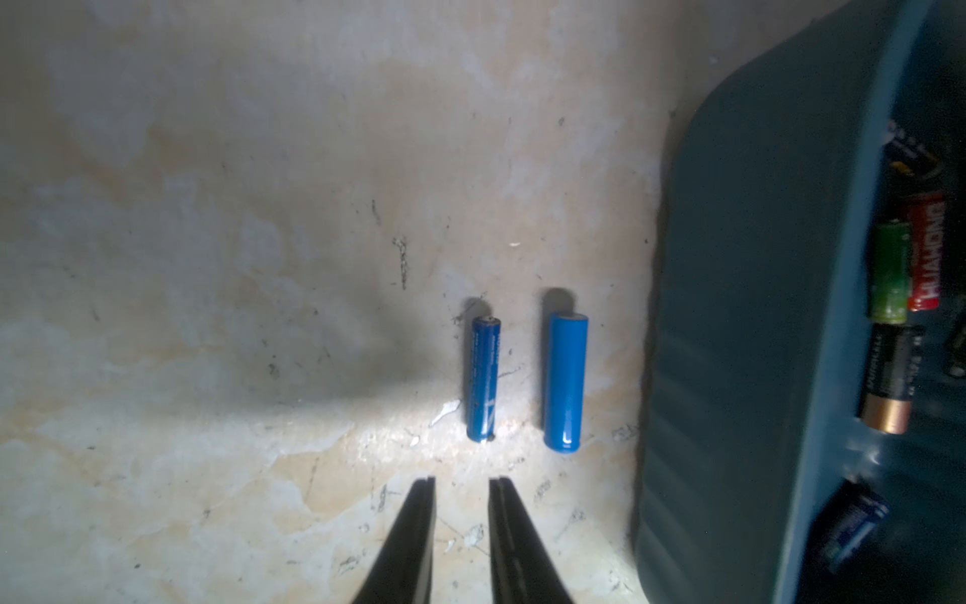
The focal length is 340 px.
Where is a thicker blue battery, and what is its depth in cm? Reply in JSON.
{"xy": [568, 325], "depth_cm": 11.9}
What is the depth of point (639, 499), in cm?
15.3
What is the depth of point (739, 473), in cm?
9.2
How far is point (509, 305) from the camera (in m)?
0.125
